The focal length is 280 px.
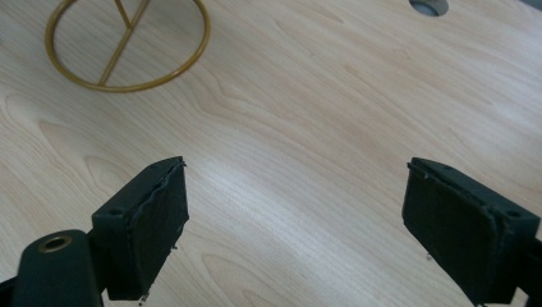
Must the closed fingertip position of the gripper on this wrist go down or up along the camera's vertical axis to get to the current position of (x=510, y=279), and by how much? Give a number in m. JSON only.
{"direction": "down", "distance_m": 0.023}

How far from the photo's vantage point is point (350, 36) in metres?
0.304

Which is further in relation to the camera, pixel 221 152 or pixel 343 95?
pixel 343 95

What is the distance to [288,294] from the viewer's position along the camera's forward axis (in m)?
0.198

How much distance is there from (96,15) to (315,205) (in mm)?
292

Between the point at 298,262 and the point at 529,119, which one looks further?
the point at 529,119

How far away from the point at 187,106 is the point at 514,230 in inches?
9.42

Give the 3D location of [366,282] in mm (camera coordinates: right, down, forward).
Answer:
(71, 96, 205)

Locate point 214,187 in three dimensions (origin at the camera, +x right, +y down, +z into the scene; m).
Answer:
(-0.046, 0.028, 0.225)

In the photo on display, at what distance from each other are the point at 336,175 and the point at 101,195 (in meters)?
0.190

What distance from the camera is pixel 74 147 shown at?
0.230 meters

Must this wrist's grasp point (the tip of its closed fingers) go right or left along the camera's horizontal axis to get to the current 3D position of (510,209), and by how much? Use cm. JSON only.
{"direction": "right", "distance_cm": 4.6}

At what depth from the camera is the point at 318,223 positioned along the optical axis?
220mm

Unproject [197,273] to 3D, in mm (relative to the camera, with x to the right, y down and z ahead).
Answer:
(-53, 86, 199)

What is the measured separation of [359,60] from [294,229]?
0.189m

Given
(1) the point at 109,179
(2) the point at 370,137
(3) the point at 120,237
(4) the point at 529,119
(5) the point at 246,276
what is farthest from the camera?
(4) the point at 529,119

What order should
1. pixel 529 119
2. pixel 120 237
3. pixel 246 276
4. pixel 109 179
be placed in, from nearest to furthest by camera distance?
pixel 120 237 < pixel 246 276 < pixel 109 179 < pixel 529 119

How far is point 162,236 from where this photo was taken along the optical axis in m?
0.077

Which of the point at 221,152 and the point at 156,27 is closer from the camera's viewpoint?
the point at 221,152

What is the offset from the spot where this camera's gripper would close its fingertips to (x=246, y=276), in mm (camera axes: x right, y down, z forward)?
(-27, 83, 88)

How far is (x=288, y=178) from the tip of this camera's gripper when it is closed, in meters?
0.122

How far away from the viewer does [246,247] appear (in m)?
0.209

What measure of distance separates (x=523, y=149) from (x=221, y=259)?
29.3 cm

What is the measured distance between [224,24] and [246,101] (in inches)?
3.95

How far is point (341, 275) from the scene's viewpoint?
0.206m

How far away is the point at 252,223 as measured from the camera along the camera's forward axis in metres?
0.217

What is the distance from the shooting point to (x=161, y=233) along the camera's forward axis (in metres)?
0.076
